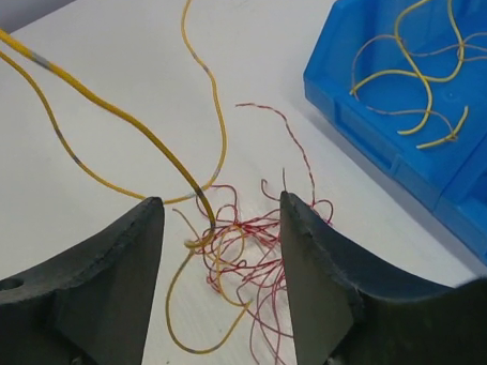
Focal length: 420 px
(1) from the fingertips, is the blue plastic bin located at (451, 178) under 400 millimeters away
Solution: yep
